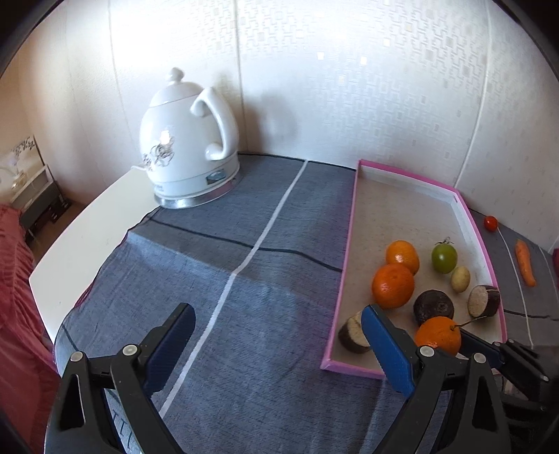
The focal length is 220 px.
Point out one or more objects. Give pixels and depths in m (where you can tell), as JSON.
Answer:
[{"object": "tray", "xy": [349, 251]}, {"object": "carrot", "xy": [524, 262]}, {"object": "white kettle", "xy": [186, 139], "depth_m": 0.224}, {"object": "held orange", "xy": [437, 335], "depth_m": 0.109}]

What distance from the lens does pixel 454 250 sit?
0.17m

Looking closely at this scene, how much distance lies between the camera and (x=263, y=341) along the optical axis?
0.511ft

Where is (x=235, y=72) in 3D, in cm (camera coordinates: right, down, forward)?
(-7.2, -28.9, 27.3)

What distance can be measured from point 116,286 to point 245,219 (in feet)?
0.59

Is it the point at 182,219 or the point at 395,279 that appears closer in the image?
the point at 395,279

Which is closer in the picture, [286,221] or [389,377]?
[389,377]

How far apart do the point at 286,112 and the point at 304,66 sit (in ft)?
0.29

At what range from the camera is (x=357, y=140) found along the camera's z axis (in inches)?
11.69

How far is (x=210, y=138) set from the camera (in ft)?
0.77

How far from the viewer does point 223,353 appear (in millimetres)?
151

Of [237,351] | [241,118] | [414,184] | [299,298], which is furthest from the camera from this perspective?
[241,118]

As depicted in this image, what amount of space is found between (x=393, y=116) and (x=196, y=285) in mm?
342

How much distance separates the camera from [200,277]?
0.640ft

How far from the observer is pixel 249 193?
11.64 inches

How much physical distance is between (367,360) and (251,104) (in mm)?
391

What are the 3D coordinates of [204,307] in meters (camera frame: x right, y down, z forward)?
(-0.065, 0.057, 0.178)

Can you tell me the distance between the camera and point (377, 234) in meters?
0.23
